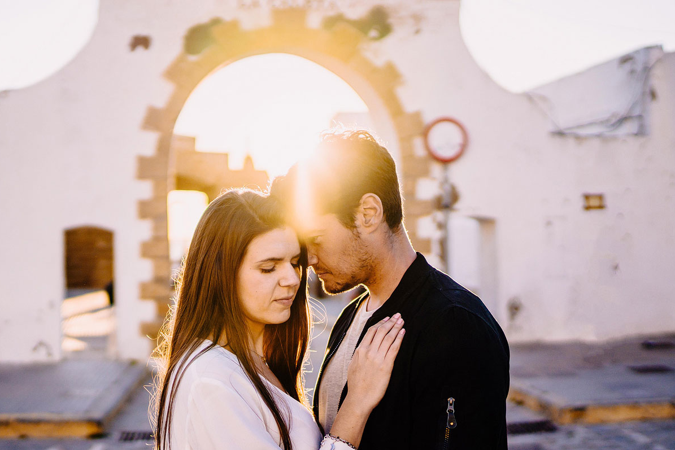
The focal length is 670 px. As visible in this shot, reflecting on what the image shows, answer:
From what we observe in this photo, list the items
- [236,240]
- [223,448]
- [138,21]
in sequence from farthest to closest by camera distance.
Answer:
[138,21], [236,240], [223,448]

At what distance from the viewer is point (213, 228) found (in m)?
2.12

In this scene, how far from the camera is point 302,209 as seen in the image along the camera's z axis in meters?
2.19

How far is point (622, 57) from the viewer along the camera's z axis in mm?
12472

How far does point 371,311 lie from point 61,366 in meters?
8.15

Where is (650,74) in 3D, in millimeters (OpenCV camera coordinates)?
(5201, -2495, 11741)

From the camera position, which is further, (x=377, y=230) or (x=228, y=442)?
(x=377, y=230)

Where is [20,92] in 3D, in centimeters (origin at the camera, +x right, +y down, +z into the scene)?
(-468, -196, 955)

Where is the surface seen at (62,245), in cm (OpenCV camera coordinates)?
(-409, 31, 958)

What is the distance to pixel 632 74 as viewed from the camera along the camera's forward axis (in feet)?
39.8

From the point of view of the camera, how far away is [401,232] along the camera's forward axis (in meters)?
2.30

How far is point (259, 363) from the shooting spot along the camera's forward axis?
2.18 m

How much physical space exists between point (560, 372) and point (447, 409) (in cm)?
738

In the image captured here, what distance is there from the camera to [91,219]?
9664 mm

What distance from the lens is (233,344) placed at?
2.04 metres

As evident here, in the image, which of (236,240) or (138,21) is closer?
(236,240)

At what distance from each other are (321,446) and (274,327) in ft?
2.13

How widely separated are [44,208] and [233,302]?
8442 millimetres

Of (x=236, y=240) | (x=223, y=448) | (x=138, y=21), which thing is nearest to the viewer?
(x=223, y=448)

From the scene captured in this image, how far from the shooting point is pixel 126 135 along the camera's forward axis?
9787mm

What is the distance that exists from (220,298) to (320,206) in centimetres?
43

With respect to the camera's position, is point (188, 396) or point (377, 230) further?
point (377, 230)

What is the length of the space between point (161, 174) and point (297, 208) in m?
8.04
